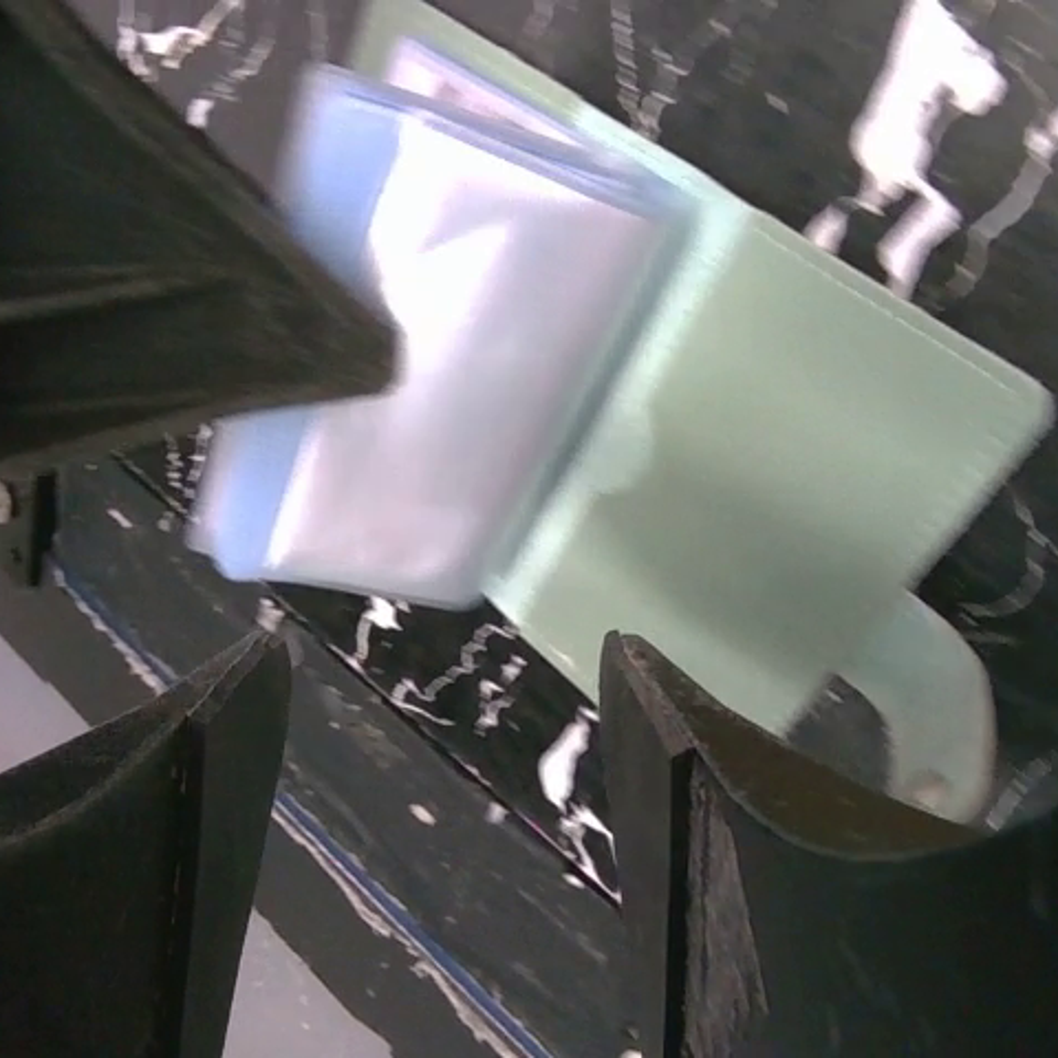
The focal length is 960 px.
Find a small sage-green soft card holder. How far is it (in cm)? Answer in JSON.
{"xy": [807, 439], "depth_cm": 17.3}
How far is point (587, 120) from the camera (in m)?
0.184
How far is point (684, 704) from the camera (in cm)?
10.7
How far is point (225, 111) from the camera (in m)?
0.245
